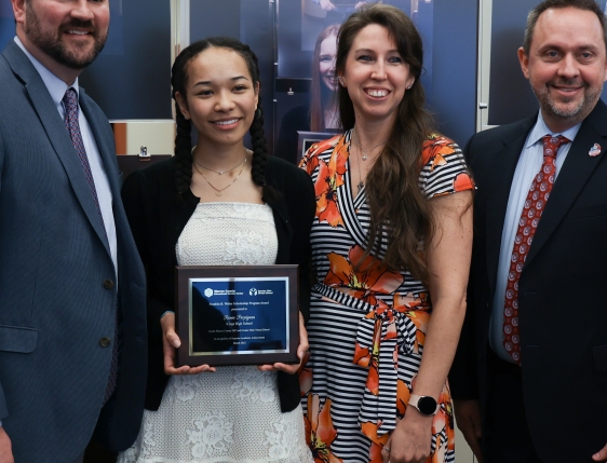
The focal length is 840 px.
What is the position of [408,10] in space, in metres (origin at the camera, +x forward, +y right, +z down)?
(2.89, 0.37, -0.77)

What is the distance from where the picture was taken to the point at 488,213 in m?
2.45

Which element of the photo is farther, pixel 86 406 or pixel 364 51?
pixel 364 51

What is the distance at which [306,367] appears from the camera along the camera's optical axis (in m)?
2.42

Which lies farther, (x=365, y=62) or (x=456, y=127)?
(x=456, y=127)

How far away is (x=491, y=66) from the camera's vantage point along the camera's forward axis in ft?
9.35

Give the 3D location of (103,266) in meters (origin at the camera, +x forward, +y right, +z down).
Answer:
(2.00, -0.48, 0.08)

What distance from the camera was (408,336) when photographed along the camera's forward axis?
2.32 m

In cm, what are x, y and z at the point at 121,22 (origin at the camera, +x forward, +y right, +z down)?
(262, -57, -66)

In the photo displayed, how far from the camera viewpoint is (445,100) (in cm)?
292

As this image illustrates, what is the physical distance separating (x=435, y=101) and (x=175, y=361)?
136 centimetres

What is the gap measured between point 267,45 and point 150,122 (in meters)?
0.48

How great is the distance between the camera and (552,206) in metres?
2.32

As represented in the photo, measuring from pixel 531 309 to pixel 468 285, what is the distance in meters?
0.27

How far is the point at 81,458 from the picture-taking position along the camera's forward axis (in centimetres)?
216

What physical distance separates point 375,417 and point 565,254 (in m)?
0.68

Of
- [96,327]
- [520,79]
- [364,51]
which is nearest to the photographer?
[96,327]

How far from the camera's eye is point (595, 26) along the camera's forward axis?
2425 mm

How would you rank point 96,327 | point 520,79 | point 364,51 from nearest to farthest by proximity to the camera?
1. point 96,327
2. point 364,51
3. point 520,79

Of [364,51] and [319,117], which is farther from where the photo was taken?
[319,117]

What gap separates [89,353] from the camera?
1.99 m

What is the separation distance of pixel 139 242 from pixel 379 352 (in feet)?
2.36

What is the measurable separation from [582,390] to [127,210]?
1.33m
